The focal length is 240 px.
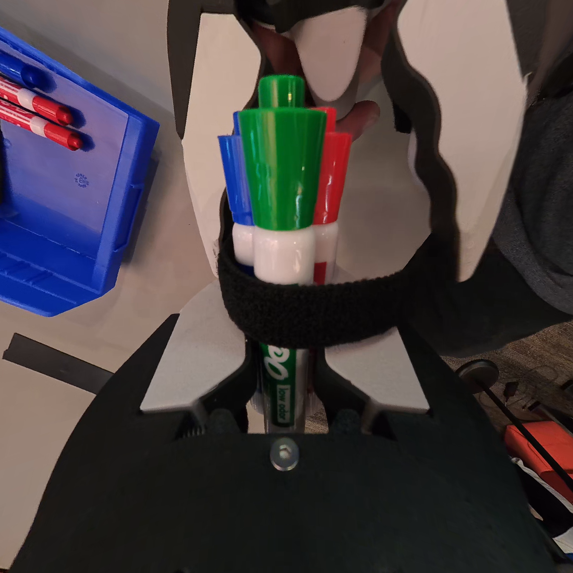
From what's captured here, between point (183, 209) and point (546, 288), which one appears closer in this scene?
point (183, 209)

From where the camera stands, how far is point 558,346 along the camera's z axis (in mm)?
1273

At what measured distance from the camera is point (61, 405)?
0.50m

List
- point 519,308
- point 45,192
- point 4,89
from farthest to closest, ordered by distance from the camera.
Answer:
point 519,308
point 45,192
point 4,89

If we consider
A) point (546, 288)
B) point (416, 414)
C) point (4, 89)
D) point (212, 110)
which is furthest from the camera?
point (546, 288)

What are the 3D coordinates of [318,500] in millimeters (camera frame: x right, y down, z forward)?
(6, 38, 43)

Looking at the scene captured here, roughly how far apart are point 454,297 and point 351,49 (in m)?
0.41

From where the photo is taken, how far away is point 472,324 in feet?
1.30

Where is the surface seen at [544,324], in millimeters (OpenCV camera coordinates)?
(426, 63, 398)

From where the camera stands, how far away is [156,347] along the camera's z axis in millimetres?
77

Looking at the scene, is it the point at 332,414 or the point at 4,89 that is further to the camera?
the point at 4,89

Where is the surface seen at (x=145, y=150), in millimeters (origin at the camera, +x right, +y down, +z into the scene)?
(-136, -131, 231)

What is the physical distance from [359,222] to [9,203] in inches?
16.69

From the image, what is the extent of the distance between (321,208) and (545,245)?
395 mm

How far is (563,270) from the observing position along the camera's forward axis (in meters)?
0.32

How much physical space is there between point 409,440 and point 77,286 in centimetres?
34.8

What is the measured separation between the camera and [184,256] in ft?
1.05

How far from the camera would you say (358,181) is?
11.07 inches

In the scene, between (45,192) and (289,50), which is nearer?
(289,50)

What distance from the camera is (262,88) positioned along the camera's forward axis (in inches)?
1.89

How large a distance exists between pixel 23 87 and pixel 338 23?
0.33m

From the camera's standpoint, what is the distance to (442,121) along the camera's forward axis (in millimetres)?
70

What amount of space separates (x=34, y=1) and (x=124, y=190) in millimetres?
176
